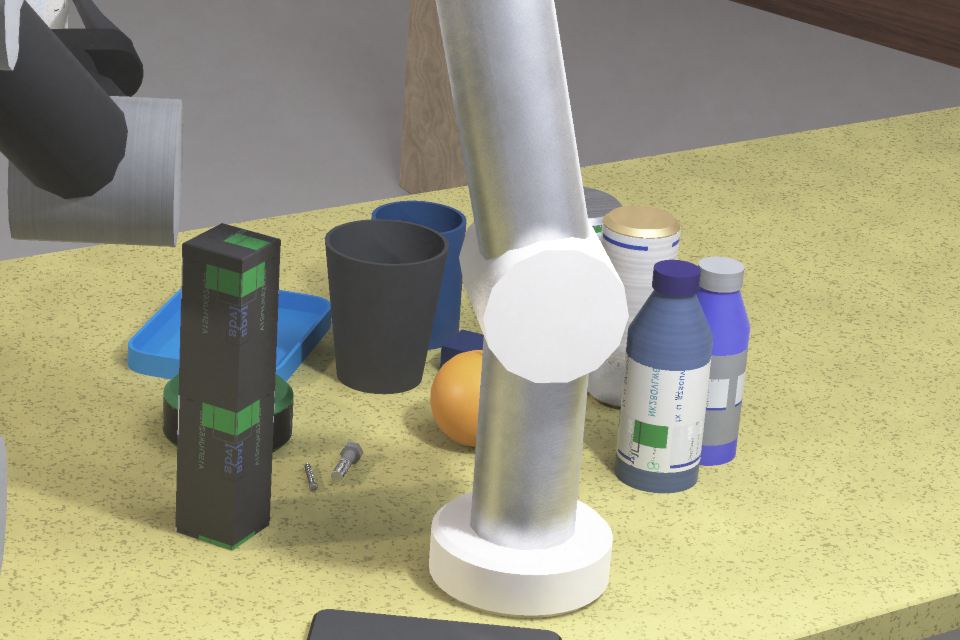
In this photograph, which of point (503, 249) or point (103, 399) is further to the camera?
point (103, 399)

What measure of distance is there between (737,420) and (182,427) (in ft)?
1.266

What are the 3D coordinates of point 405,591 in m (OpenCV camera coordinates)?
(-0.044, 0.161, 1.608)

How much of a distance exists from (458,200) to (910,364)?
17.08 inches

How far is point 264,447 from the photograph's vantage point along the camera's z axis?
1643mm

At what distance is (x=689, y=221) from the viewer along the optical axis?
7.243 ft

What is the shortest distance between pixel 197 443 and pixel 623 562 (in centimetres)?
27.0

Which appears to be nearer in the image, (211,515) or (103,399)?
(211,515)

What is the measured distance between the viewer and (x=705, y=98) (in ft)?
15.197

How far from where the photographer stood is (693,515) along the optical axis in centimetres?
172.4

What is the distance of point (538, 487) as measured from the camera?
1577mm

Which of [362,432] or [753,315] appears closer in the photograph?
[362,432]

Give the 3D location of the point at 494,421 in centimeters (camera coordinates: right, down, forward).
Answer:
(0.8, 5.9, 156.9)

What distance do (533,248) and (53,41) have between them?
0.945 feet

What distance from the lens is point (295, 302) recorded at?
1.976 meters

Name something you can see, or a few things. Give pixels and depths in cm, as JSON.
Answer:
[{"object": "bottle", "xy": [665, 385], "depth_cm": 172.0}, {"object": "bolt", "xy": [347, 460], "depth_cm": 174.2}]

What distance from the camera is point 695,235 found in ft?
7.151

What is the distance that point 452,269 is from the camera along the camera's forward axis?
192.2 cm
